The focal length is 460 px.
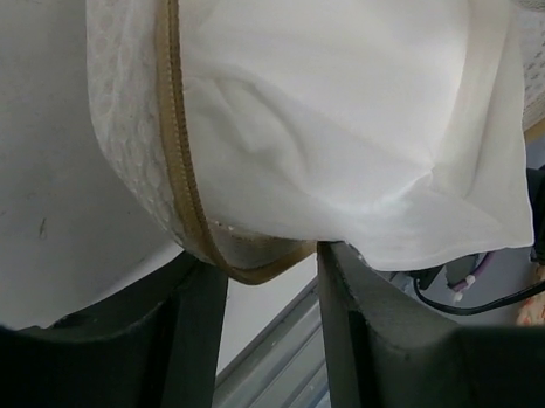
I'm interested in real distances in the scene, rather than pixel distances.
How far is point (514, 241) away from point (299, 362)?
150 mm

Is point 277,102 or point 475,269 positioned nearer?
point 277,102

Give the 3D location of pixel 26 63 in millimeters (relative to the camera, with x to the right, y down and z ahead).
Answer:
(-71, -41, 132)

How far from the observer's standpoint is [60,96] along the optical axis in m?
0.141

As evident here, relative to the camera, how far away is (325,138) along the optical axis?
136 millimetres

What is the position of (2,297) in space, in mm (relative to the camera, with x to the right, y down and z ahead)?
(-82, 28, 143)

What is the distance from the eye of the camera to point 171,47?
8.5 cm

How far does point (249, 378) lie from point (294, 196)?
0.463ft

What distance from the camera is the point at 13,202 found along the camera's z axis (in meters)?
0.139

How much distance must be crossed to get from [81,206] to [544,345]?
148 mm

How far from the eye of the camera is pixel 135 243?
0.569 ft

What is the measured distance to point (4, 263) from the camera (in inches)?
5.56

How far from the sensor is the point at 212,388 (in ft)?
0.402

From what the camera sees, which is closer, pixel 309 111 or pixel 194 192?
pixel 194 192

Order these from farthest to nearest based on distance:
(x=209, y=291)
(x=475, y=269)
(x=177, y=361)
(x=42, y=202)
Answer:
(x=475, y=269) → (x=42, y=202) → (x=209, y=291) → (x=177, y=361)

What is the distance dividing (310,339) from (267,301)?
0.052 m

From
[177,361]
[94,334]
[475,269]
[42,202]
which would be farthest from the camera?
[475,269]

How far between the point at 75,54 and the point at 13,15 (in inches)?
0.76

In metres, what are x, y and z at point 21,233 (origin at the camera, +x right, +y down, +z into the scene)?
(-0.077, 0.009, 0.143)

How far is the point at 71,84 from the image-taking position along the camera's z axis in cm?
14.3

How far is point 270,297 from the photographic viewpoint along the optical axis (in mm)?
241

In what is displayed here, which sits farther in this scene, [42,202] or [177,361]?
[42,202]
